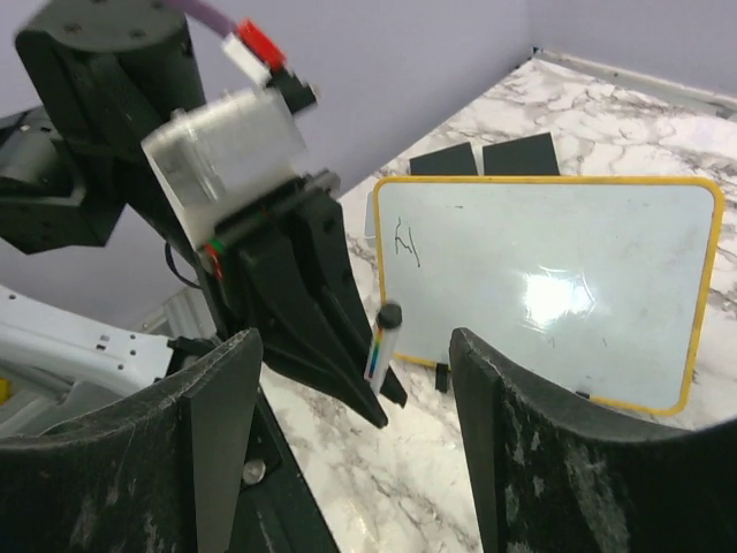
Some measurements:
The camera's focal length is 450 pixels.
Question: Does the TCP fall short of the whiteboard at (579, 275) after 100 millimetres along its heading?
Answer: yes

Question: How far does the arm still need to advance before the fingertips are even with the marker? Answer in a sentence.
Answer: Along where the gripper points, the separation between its tips and the marker is 18 millimetres.

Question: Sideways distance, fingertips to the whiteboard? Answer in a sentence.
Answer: The off-center distance of the whiteboard from the gripper centerline is 190 millimetres right.

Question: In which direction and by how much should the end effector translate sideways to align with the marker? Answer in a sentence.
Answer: To be in line with the marker, the fingertips should slide 12 millimetres right.

